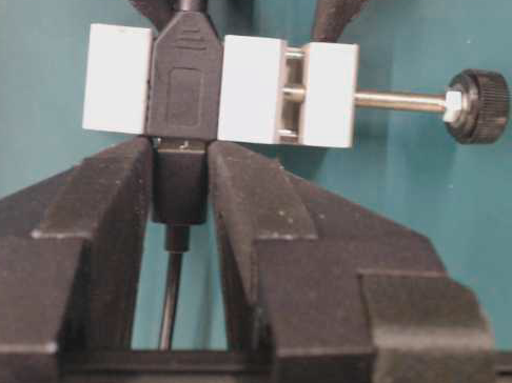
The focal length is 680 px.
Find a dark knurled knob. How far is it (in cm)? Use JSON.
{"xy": [480, 124], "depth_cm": 14.7}
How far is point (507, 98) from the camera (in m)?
0.146
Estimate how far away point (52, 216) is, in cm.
9.4
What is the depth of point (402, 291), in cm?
7.4
